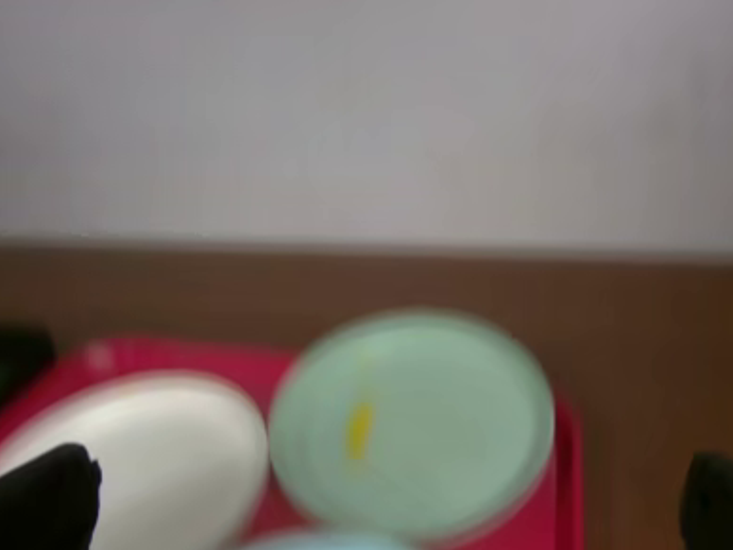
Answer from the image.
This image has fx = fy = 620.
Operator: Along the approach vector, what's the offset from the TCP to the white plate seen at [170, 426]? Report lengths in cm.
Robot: 28.0 cm or so.
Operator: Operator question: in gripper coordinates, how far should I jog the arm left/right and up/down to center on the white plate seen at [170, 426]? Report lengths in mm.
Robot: Shift 158 mm to the left and 228 mm down.
